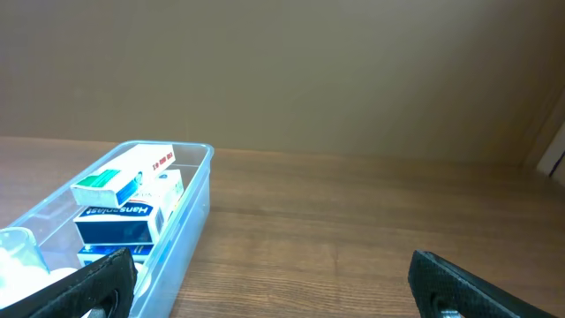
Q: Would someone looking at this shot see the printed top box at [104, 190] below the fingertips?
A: No.
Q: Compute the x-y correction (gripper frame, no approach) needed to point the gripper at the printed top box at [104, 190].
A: 17.5 centimetres left / 7.5 centimetres down.
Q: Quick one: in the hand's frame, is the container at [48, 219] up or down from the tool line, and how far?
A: 9.6 centimetres down.
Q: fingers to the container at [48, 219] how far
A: 28.5 centimetres.
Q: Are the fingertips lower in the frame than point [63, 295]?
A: No.
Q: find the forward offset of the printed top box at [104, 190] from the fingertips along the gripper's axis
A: 17.0 centimetres.
